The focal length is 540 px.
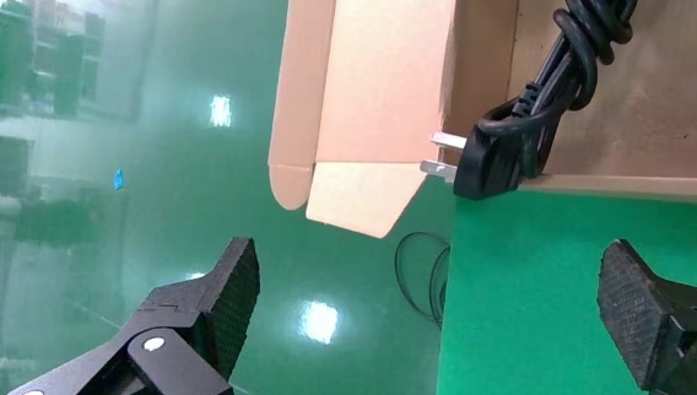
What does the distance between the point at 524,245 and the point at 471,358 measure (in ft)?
0.254

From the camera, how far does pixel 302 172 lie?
1.366 ft

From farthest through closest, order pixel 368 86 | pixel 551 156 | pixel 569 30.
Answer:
pixel 368 86
pixel 551 156
pixel 569 30

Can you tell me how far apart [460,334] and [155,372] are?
0.251m

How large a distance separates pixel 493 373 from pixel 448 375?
33 millimetres

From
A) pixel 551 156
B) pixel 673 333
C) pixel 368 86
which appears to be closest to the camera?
pixel 673 333

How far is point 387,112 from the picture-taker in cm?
36.4

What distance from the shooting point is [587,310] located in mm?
268

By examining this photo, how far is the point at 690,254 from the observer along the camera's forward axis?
0.775 feet

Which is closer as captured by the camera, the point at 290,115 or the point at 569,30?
the point at 569,30

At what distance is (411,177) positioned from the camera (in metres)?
0.333

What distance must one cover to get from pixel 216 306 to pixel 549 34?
0.251 metres

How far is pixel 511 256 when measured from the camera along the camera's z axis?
30.2cm

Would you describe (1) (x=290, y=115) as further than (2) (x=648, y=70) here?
Yes

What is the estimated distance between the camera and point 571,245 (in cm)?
27.7

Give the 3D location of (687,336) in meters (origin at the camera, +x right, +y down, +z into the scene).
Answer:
(0.073, 0.030, 0.107)

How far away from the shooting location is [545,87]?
0.226 m

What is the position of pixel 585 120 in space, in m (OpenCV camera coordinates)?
(0.127, -0.041, 0.276)

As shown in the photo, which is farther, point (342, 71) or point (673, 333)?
point (342, 71)

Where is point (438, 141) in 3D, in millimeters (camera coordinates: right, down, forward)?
(41, -25, 242)

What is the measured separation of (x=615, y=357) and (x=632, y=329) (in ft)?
0.492

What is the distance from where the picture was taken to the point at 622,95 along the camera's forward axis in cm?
26.4
